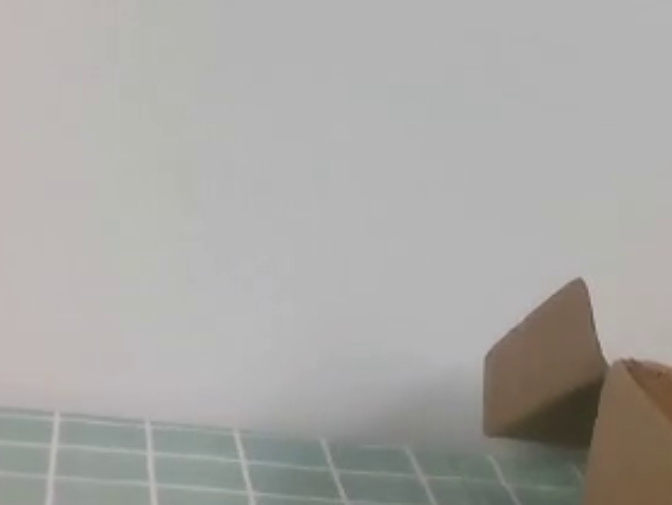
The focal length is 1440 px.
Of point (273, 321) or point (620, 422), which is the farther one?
point (273, 321)

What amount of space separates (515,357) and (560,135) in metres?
0.122

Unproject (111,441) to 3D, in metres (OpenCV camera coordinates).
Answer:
(-0.115, 0.096, 0.750)

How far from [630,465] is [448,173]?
0.847 ft

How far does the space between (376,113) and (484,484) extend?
0.201 metres

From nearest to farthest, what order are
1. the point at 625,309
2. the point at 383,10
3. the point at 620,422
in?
the point at 620,422 → the point at 383,10 → the point at 625,309

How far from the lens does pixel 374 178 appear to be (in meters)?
0.757

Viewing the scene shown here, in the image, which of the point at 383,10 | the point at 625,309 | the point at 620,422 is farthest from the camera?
the point at 625,309

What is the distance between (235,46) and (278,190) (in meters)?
0.079

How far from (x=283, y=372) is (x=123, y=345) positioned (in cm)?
8.6

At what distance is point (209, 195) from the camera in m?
0.751

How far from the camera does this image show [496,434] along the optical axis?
31.41 inches

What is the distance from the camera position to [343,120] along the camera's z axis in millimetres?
746

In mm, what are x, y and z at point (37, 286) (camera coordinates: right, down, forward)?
(-155, 17, 756)

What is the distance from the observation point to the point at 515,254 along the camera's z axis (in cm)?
78.0

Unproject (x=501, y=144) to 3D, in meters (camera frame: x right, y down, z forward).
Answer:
(0.087, -0.057, 0.760)

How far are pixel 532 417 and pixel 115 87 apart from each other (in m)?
0.276

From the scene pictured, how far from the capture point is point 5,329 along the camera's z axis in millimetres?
761

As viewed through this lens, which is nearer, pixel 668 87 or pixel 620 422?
pixel 620 422

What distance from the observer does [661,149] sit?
0.772 m

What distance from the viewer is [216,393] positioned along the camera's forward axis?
0.783m

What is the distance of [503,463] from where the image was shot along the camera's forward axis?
790 mm
